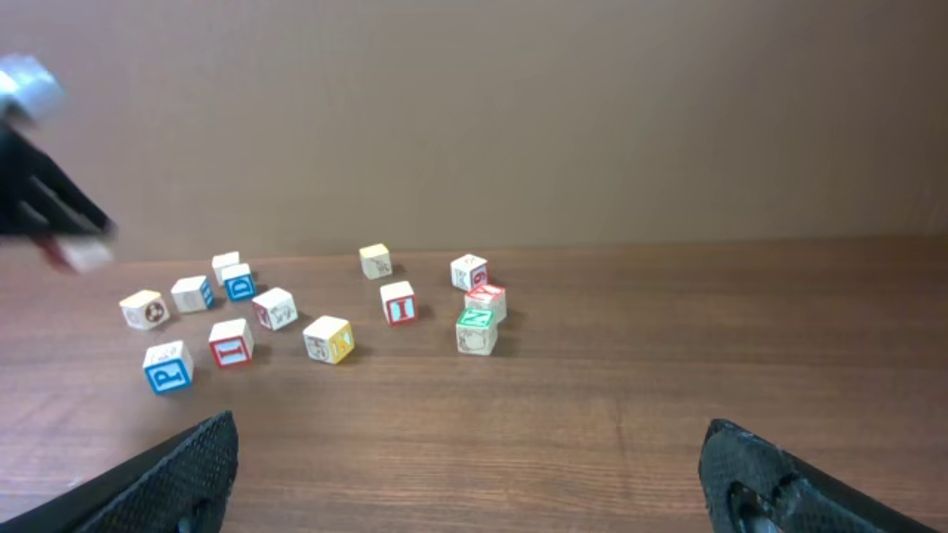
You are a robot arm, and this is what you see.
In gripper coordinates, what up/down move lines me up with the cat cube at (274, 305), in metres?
For the arm to point straight at the cat cube at (274, 305), its up/down shift in the gripper's own frame is 0.165m down.

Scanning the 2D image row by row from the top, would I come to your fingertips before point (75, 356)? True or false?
False.

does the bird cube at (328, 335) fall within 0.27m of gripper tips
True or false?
False

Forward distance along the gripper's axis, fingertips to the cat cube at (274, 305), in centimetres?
I'd say 34.7cm.

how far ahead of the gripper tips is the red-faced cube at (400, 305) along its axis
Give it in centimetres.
The red-faced cube at (400, 305): 34.6cm.

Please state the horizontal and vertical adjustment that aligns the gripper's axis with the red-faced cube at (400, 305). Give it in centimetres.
It's 7.1cm to the left and 16.3cm down in the gripper's frame.

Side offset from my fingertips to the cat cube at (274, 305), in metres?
It's 0.197m to the left.

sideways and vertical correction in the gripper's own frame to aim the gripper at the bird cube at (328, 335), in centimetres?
The alignment correction needed for the bird cube at (328, 335) in the tool frame is 12.6cm to the left and 15.9cm down.

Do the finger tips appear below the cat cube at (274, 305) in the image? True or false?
True.

